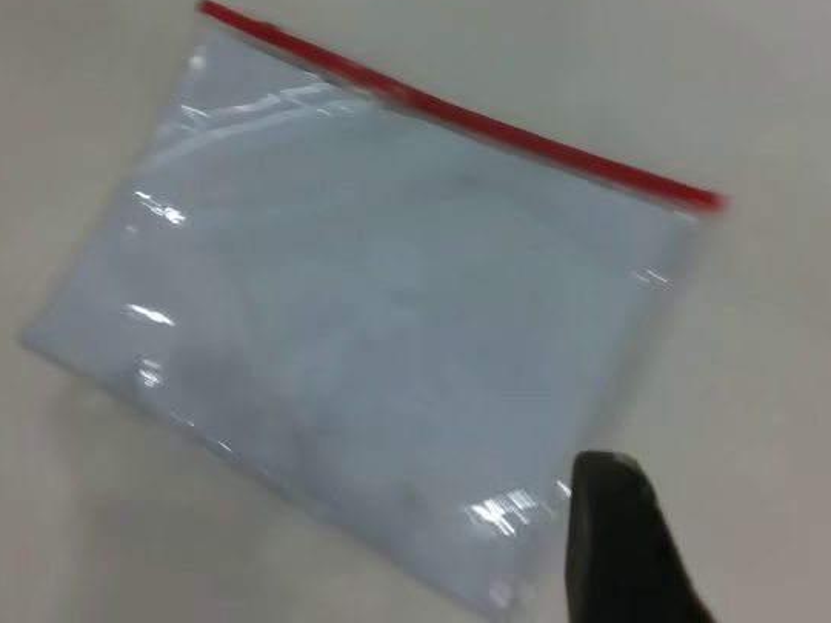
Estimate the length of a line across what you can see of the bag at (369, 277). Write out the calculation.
True size ~ 23.0 cm
Edge pixels: (267, 484), (455, 105)
Size in pixels = sqrt((455 - 267)**2 + (484 - 105)**2) = 423 px
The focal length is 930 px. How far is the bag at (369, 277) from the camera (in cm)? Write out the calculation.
Depth = focal length * true size / size in pixels = 930 * 23.0 / 423 = 50.6 cm
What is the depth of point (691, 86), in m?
0.505
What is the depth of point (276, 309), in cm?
50.1
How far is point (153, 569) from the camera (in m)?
0.464
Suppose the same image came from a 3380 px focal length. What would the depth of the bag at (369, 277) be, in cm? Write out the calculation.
Depth = focal length * true size / size in pixels = 3380 * 23.0 / 423 = 183.8 cm
